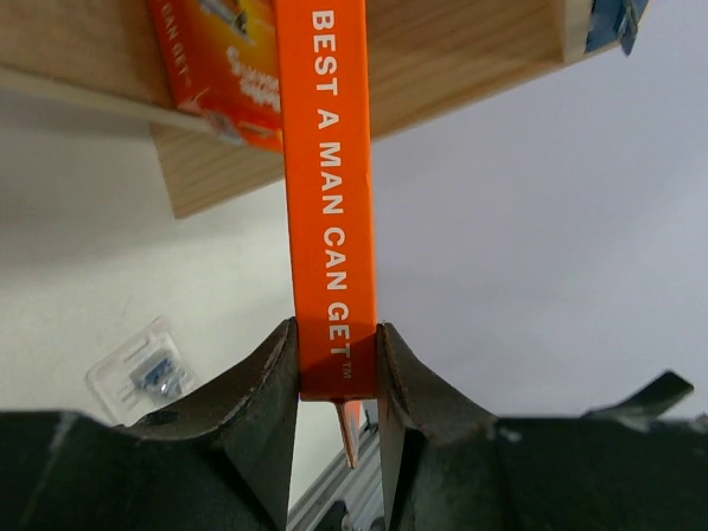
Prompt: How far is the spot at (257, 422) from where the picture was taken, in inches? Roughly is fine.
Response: 3 inches

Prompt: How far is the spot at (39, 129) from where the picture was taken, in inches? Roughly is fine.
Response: 16 inches

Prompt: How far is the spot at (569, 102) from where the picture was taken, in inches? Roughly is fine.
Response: 26 inches

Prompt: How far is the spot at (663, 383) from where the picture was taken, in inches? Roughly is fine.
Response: 14 inches

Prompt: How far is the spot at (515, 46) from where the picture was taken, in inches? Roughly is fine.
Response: 14 inches

